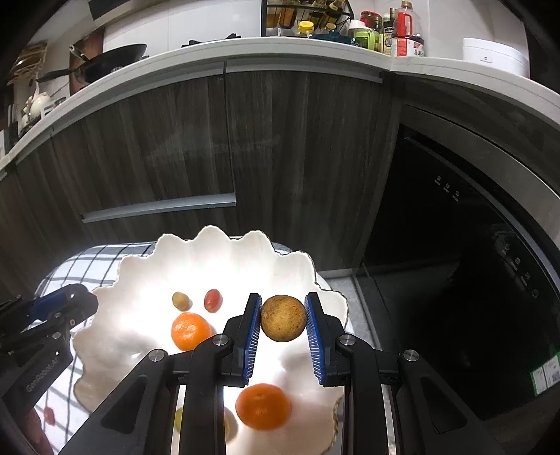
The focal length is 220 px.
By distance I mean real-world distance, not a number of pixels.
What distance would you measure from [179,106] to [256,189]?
11.51 inches

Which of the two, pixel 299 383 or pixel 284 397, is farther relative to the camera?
pixel 299 383

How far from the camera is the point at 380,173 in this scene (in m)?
0.530

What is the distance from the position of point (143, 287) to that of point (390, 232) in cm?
56.1

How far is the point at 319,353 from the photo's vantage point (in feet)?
0.243

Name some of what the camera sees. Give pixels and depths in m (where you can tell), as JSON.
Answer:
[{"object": "small red fruit", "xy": [49, 415]}, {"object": "brown round fruit", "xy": [284, 317], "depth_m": 0.103}, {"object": "black appliance door", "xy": [455, 263], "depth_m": 0.297}]

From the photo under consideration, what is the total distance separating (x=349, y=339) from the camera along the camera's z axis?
7.7cm

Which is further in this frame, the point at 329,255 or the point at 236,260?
the point at 329,255

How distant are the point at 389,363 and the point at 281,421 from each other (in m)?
0.124

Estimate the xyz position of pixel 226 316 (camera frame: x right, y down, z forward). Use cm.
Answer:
(-6.7, 9.0, 23.9)

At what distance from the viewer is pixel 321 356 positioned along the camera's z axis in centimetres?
7.3

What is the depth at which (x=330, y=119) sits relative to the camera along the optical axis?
1.438 feet

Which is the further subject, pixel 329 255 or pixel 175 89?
pixel 329 255

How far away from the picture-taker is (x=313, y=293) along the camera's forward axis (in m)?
0.117

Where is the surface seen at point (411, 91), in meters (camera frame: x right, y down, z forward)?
(0.283, -0.330, 0.327)

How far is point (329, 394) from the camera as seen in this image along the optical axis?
136 mm

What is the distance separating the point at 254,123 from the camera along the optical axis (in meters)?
0.432
